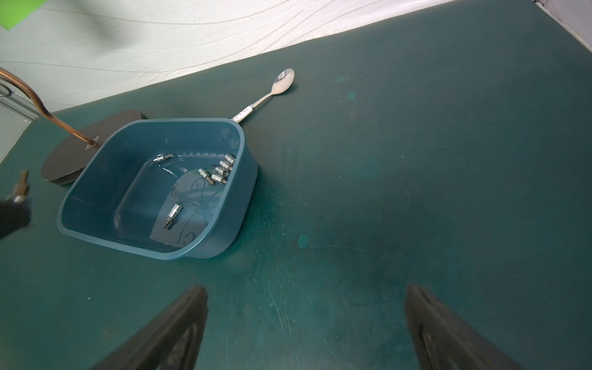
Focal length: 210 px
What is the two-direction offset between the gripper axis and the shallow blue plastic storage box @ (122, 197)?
Shift 28.3 cm to the left and 7.9 cm down.
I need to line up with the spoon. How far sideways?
From here, 2.9 cm to the left.
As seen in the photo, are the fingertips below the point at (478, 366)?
Nope.
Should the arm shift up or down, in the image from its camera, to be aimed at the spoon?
Up, toward the spoon.
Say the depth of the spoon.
Roughly 37.1 cm.
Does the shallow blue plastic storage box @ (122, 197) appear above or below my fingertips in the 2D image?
The shallow blue plastic storage box @ (122, 197) appears above the fingertips in the 2D image.
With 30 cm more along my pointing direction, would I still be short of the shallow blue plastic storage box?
nope
